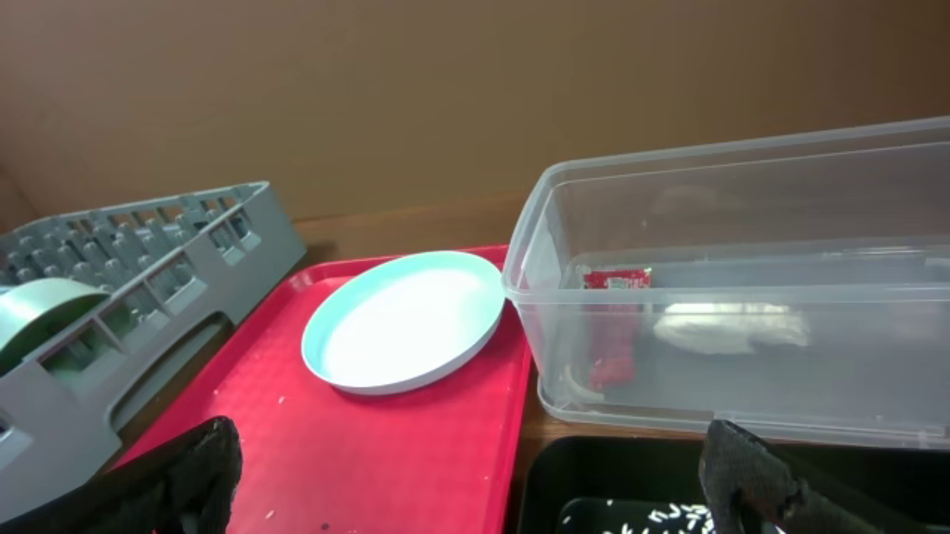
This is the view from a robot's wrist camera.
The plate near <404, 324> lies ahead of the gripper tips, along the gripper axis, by 11.7 inches.
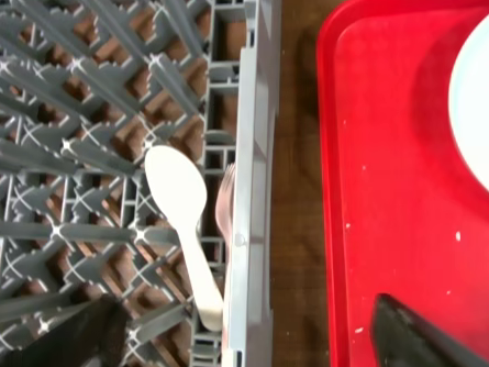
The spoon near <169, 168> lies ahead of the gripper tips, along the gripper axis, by 5.1 inches.
